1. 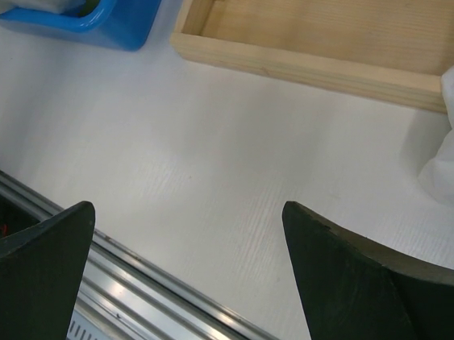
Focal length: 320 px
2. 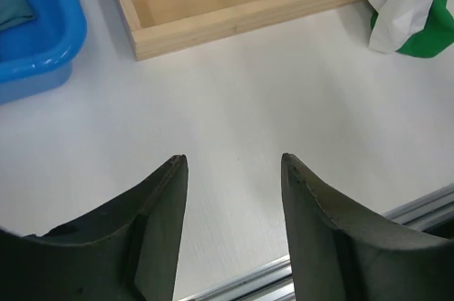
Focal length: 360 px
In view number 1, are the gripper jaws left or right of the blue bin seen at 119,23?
Right.

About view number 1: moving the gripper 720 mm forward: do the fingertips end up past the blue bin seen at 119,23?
Yep.

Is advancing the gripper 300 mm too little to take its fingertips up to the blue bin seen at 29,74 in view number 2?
Nope.

